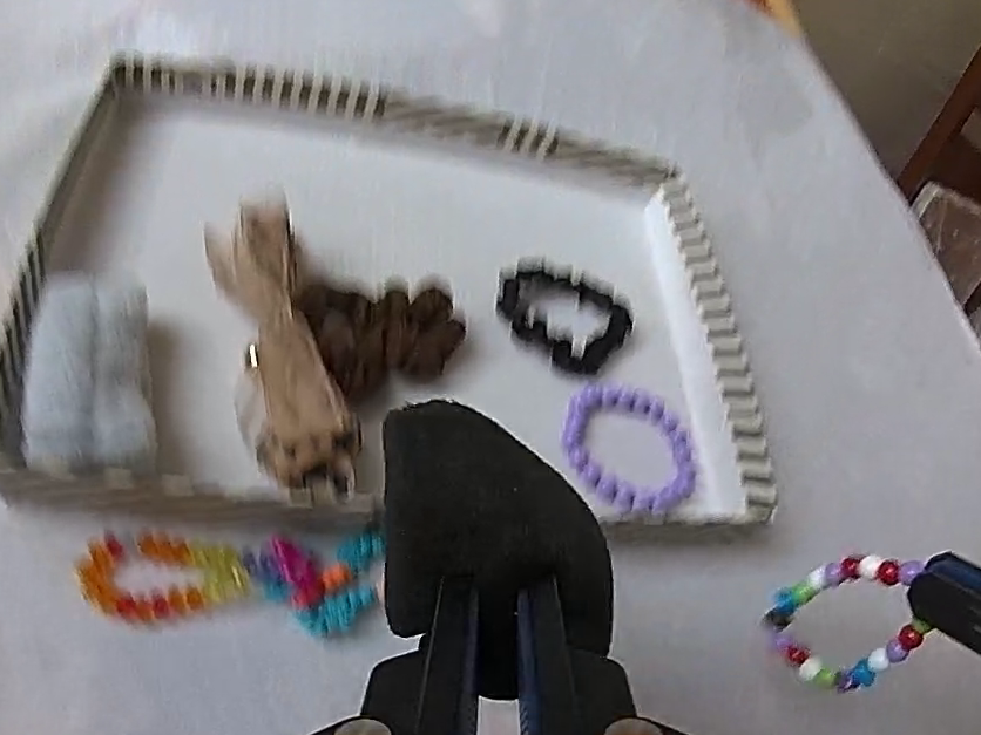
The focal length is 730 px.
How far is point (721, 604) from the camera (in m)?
0.320
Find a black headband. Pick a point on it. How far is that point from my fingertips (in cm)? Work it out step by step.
Where the fingertips would meet: at (500, 598), depth ≈ 13.1 cm
Black headband: at (485, 523), depth ≈ 12.8 cm
Forward = object depth - fingertip depth = 12.8 - 13.1 = -0.3 cm
Right of the fingertips ≈ -0.3 cm
Down from the fingertips ≈ -1.5 cm
Straight-line distance = √(forward² + right² + down²) = √((-0.3)² + (-0.3)² + (-1.5)²) = 1.6 cm
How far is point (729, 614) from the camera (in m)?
0.318
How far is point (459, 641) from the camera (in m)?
0.103
